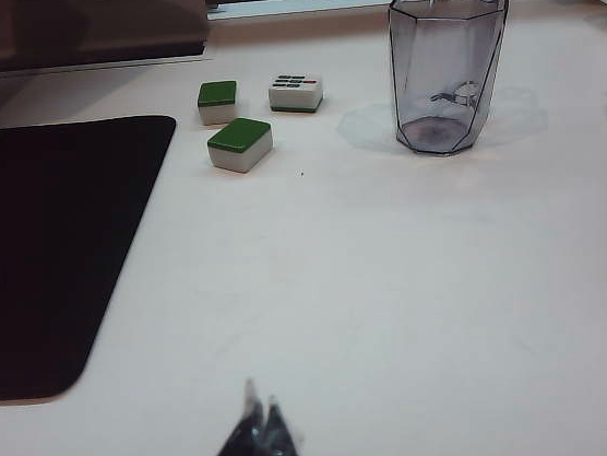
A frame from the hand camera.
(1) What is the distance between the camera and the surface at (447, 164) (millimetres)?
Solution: Close to 367 millimetres.
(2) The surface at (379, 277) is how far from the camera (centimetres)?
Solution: Approximately 28.2 centimetres.
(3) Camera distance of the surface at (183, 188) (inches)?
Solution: I'd say 14.5 inches.
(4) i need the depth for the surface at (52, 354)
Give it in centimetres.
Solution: Looks like 25.5 centimetres.
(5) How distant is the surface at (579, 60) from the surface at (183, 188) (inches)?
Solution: Estimated: 16.2 inches.
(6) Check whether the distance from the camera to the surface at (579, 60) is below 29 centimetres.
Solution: no
